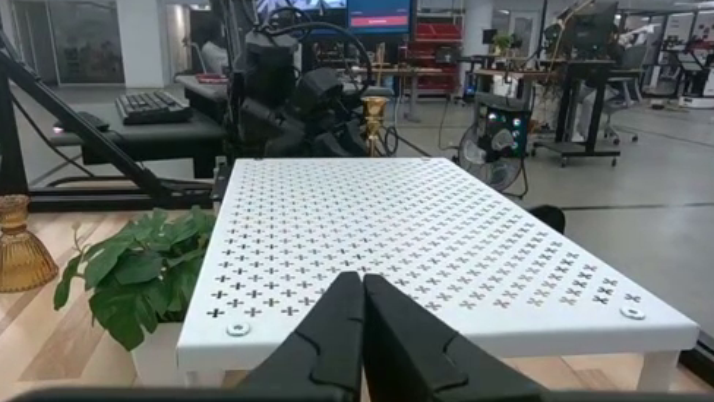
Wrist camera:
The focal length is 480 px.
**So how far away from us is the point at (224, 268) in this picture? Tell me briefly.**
Roughly 239 millimetres.

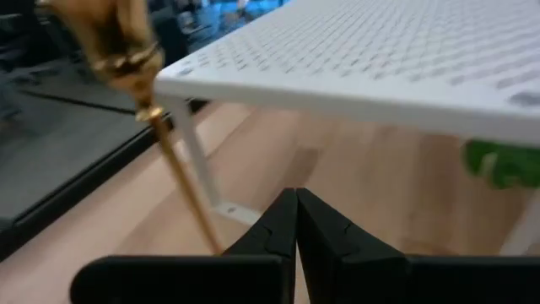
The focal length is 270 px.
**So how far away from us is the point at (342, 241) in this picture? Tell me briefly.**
Roughly 64 millimetres.

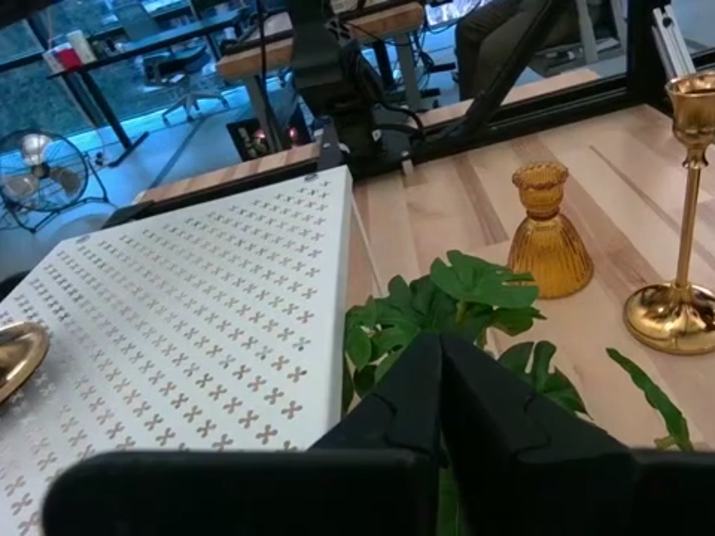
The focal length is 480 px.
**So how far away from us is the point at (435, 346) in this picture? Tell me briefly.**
Roughly 95 millimetres.

